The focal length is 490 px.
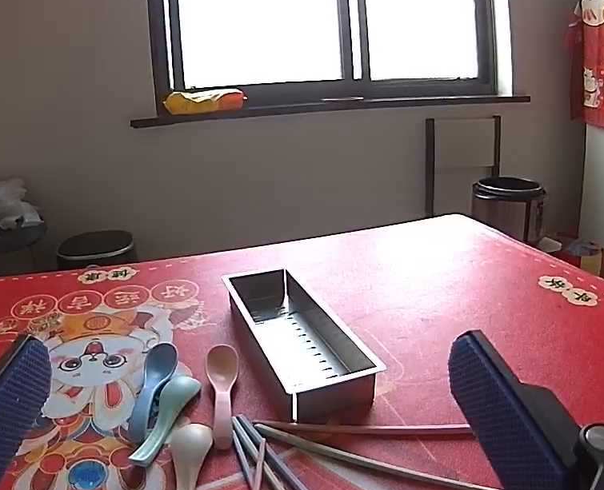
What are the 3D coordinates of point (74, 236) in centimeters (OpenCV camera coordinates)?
(-70.8, -1.8, 142.6)

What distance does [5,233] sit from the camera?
112.3cm

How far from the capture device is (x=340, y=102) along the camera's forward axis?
1.612 meters

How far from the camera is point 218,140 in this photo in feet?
4.991

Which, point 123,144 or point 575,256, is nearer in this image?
point 123,144

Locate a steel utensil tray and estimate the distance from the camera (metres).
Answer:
(302, 344), 0.572 metres

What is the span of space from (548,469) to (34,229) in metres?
1.339

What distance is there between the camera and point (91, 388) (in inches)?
18.90

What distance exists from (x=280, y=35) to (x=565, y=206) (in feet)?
4.962

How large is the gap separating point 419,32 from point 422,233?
1236mm

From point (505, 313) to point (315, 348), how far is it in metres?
0.256

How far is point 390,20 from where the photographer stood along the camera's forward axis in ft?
5.741

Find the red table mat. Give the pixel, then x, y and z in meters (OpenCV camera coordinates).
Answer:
[530, 303], at (0.316, 0.086, 0.628)

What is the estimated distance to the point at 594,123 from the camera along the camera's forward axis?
178.9cm

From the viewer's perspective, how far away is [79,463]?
372mm

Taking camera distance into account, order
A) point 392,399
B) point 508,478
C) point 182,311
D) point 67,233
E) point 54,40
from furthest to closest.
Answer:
1. point 67,233
2. point 54,40
3. point 182,311
4. point 392,399
5. point 508,478

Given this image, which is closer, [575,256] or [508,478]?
[508,478]

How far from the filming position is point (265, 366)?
1.651ft

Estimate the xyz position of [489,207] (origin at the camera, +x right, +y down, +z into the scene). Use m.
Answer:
(0.621, -0.112, 1.548)
